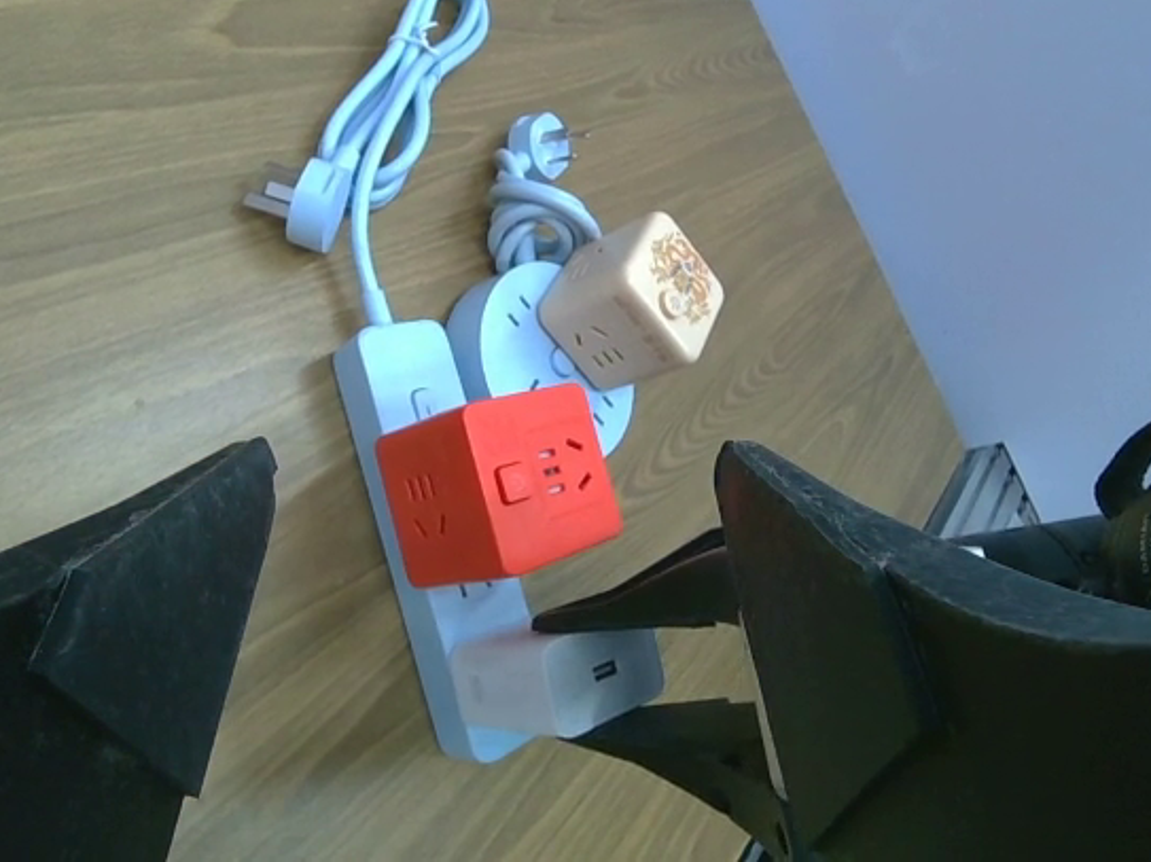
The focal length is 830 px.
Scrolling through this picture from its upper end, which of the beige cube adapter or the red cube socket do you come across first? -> The beige cube adapter
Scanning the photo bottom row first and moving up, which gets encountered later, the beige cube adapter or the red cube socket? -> The beige cube adapter
